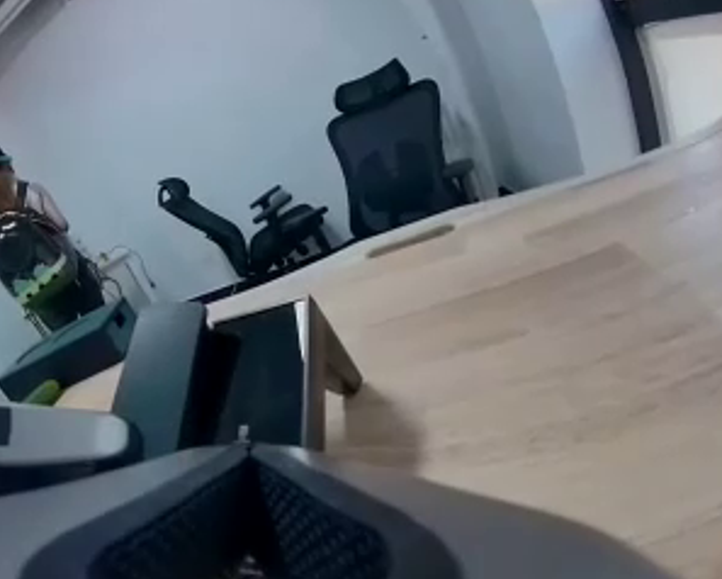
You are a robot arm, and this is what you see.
Checking: how far is the phone at (x=232, y=368) from my camera right now?
a. 11 cm
b. 18 cm
b.
Checking: how far is pixel (x=207, y=100) from my camera right now?
a. 430 cm
b. 198 cm
b.
Checking: how far is pixel (x=47, y=210) from my camera right now?
a. 125 cm
b. 70 cm
a.
Checking: how far is pixel (x=392, y=395) from my camera right now?
a. 9 cm
b. 26 cm
c. 15 cm
d. 5 cm
b.
Checking: how far is pixel (x=375, y=125) from my camera right now?
a. 374 cm
b. 595 cm
c. 235 cm
d. 148 cm
d.
Checking: how far is pixel (x=27, y=59) from my camera right now?
a. 119 cm
b. 84 cm
c. 171 cm
c.
Please report the distance between the lens and pixel (x=397, y=52).
a. 303 cm
b. 190 cm
c. 119 cm
b.
